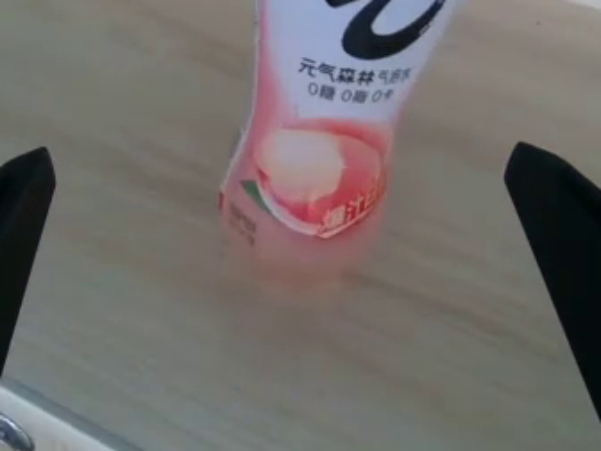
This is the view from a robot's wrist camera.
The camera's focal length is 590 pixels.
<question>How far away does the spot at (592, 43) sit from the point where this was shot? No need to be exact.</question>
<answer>46 cm.</answer>
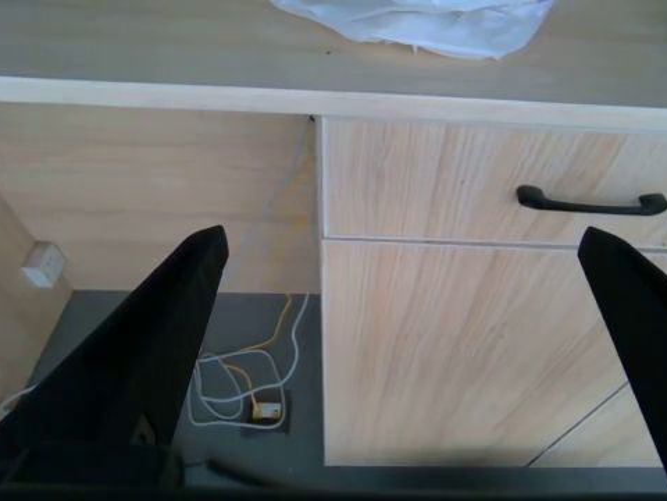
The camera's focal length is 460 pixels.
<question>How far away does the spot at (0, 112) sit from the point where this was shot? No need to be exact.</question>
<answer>88 cm.</answer>
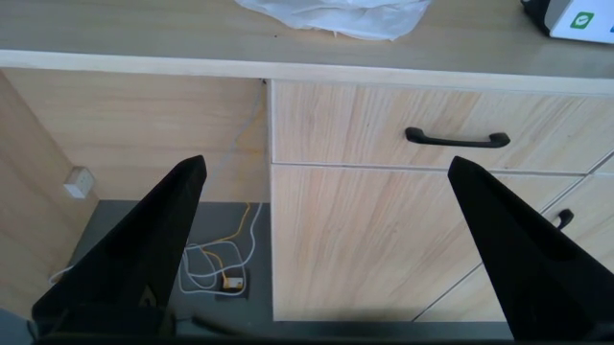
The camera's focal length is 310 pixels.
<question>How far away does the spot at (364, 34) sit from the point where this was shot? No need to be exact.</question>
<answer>33 cm.</answer>
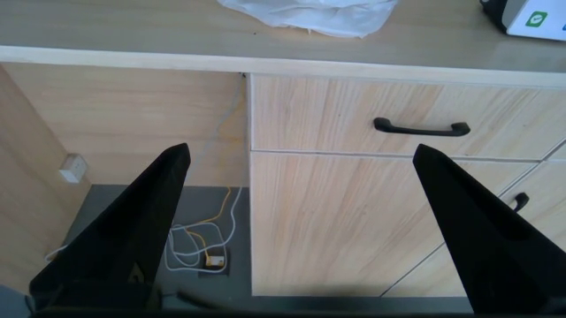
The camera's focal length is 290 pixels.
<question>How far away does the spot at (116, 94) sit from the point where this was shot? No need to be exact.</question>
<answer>89 cm.</answer>
